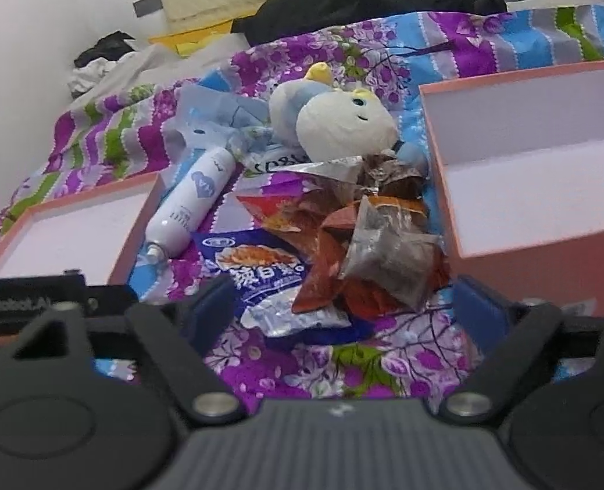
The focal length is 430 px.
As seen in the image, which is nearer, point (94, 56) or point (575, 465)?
point (575, 465)

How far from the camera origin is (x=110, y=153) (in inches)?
33.51

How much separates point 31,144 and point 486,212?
1770 millimetres

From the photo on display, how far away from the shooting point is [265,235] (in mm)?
463

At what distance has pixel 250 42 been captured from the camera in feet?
3.46

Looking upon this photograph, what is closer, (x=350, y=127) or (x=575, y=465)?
(x=575, y=465)

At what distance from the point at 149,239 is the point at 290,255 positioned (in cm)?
19.4

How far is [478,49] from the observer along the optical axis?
667mm

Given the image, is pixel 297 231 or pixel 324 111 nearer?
pixel 297 231

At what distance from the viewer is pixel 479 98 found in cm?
48.5

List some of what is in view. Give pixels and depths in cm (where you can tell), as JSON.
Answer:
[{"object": "open pink box", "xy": [599, 266], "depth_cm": 22.5}, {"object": "clear dark packet", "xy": [389, 254]}, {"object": "white spray bottle", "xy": [192, 202], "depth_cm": 55.8}, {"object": "plush toy", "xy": [343, 121], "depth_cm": 48.2}, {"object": "blue packet", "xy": [267, 271], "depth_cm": 39.1}]

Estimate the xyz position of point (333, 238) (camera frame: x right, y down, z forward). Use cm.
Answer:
(2.7, -0.5, 37.3)

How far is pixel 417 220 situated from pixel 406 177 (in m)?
0.05

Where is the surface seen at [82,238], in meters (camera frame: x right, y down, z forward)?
(-0.354, 0.001, 0.635)

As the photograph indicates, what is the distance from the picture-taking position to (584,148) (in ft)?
1.58

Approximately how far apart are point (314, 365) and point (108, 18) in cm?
233.3

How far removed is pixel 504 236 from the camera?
0.41 meters

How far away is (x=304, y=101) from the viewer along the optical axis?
553mm
